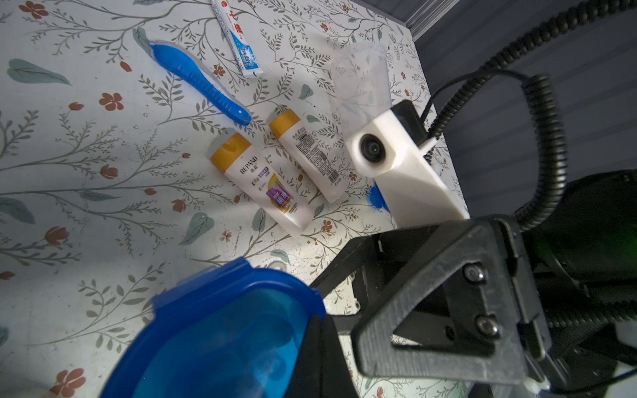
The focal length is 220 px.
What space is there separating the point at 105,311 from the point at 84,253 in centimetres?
4.3

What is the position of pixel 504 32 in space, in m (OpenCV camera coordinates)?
(0.396, -0.330, 0.470)

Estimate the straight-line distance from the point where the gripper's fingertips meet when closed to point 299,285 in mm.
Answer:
17

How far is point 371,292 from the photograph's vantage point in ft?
0.469

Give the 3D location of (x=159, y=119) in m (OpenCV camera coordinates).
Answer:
(-0.149, -0.071, 0.211)

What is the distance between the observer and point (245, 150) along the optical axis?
0.226 metres

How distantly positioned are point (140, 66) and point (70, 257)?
6.53 inches

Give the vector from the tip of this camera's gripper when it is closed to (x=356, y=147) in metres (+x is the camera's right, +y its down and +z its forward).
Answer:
(0.023, -0.079, 0.038)

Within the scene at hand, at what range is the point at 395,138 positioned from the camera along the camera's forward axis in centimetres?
11.7

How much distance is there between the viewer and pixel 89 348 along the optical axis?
0.156m

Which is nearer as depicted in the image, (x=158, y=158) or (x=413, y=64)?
(x=158, y=158)

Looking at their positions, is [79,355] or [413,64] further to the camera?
[413,64]

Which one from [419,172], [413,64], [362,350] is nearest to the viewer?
[362,350]

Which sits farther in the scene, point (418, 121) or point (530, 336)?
point (418, 121)

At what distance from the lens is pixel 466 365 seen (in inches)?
3.30

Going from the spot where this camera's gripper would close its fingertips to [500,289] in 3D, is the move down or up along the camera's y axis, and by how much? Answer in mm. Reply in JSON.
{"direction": "up", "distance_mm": 17}

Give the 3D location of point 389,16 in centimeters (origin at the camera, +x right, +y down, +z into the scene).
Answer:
(16.9, -39.7, 51.7)

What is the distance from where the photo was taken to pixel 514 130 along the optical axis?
1.575 ft

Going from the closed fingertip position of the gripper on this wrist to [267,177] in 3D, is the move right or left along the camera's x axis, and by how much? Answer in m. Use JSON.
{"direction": "left", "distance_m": 0.052}

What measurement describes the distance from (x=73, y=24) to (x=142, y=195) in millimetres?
150

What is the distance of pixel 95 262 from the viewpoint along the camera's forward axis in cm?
16.7

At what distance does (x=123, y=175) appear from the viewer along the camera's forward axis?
0.613ft

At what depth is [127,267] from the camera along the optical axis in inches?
6.92

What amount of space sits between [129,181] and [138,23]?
15.3 cm

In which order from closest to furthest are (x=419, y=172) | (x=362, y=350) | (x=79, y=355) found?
(x=362, y=350) → (x=419, y=172) → (x=79, y=355)

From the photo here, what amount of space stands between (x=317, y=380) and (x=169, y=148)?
0.223 metres

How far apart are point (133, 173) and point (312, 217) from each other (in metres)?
0.170
